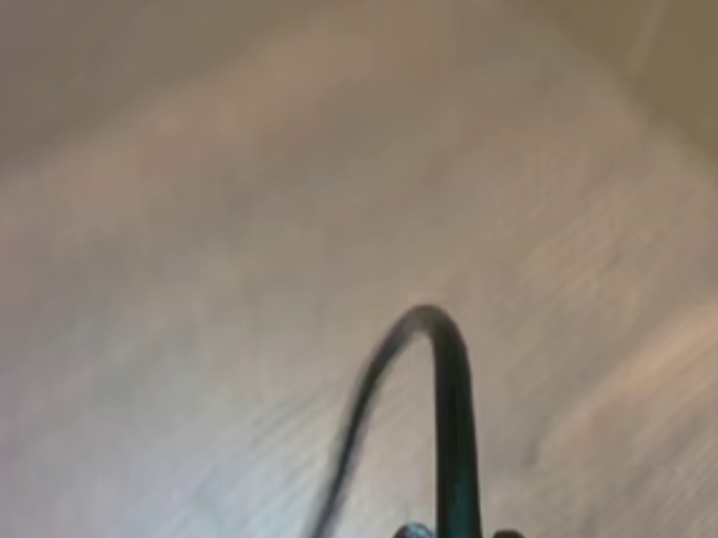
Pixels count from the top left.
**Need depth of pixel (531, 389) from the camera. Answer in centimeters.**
50.3 centimeters

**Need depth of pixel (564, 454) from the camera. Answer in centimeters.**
48.4 centimeters

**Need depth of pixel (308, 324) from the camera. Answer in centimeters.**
52.8 centimeters

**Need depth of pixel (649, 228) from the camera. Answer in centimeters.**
55.2 centimeters

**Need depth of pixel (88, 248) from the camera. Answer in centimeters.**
55.8 centimeters

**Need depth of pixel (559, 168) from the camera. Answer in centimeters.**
57.7 centimeters

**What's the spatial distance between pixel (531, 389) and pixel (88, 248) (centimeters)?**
30.0 centimeters

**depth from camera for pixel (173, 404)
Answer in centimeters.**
50.8 centimeters

